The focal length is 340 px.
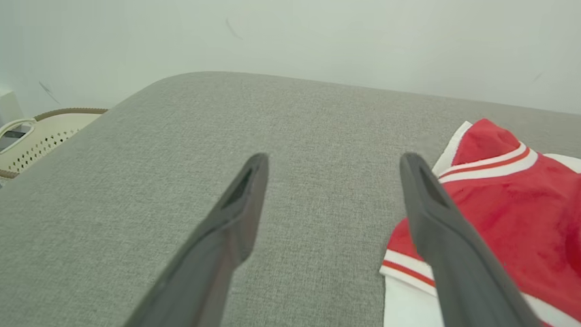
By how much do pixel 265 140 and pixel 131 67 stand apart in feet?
1.655

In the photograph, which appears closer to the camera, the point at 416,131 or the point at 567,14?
the point at 416,131

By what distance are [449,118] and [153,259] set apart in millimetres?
316

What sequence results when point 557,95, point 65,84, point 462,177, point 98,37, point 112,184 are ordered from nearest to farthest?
point 462,177, point 112,184, point 557,95, point 98,37, point 65,84

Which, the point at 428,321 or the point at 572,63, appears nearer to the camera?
the point at 428,321

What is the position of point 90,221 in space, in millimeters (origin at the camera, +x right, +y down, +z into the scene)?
(-139, 39, 250)

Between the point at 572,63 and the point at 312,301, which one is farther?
the point at 572,63

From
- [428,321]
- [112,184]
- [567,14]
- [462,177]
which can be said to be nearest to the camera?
[428,321]

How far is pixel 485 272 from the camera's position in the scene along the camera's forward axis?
0.063m

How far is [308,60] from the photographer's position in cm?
60.2

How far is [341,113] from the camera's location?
35.9 centimetres

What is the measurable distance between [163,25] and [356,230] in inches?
22.47

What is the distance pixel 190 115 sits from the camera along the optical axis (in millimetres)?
364

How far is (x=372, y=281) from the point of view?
0.667ft

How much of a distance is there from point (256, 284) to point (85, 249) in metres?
0.115

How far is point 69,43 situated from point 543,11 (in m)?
0.877

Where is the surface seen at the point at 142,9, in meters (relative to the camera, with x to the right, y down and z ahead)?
(-0.272, -0.282, 0.615)

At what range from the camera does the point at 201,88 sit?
1.404 feet

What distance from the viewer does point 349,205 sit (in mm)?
247

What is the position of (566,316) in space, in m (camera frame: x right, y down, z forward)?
(0.136, 0.077, 0.155)

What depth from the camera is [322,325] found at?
0.188 meters

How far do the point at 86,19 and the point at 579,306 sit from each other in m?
0.807

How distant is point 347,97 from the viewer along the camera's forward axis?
40.3cm
